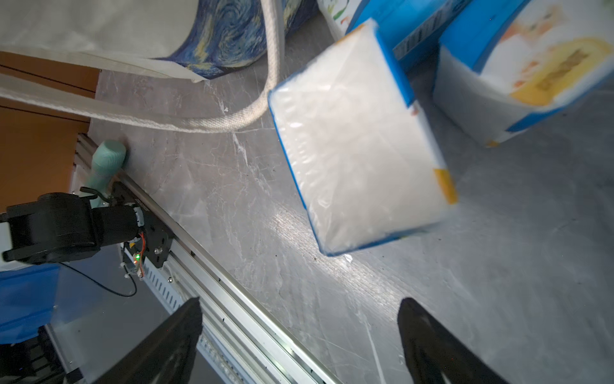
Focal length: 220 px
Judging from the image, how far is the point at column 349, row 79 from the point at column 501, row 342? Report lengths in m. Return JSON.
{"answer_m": 0.235}
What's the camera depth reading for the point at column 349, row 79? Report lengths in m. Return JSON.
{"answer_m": 0.101}
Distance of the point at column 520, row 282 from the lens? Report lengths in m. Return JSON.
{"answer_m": 0.174}
